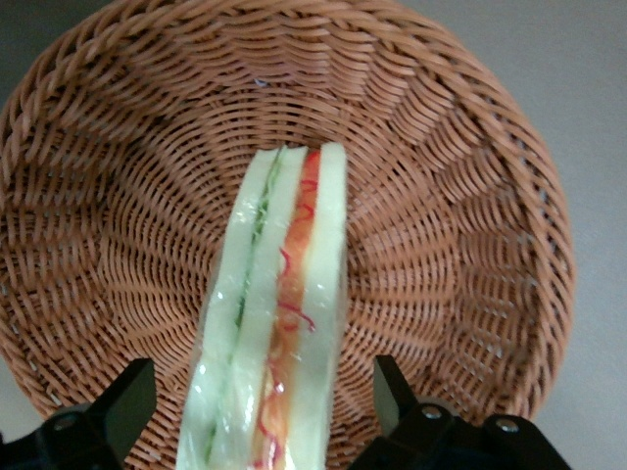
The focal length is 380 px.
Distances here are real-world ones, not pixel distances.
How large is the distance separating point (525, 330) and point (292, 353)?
0.377ft

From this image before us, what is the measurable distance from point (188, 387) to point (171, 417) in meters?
0.135

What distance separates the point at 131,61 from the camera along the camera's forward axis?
0.564 ft

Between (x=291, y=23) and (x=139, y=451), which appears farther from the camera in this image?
(x=139, y=451)

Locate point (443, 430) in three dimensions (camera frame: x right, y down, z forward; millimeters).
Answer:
(34, 50, 100)

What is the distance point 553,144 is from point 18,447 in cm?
25.5

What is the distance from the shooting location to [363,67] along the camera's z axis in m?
0.170

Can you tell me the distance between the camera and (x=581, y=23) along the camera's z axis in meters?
0.190

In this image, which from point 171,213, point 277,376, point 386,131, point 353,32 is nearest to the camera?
point 277,376

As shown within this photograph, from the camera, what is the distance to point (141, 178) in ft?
0.711

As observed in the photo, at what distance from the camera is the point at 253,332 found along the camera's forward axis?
0.462 ft

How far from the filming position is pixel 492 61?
0.198m

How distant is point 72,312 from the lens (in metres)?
0.228

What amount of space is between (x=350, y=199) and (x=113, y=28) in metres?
0.130

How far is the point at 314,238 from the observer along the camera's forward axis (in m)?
0.156

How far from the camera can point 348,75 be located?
0.179m

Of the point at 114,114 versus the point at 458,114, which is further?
the point at 114,114

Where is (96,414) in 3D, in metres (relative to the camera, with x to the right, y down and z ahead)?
(-0.064, 0.051, 0.109)

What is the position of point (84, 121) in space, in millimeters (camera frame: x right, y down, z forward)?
(-115, -59, 187)

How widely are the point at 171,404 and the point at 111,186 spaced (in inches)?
5.75

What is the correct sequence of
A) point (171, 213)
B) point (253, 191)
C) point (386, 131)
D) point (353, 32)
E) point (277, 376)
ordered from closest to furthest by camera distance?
1. point (277, 376)
2. point (353, 32)
3. point (253, 191)
4. point (386, 131)
5. point (171, 213)

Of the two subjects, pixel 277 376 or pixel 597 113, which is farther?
pixel 597 113

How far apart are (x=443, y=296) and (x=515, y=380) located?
55 millimetres
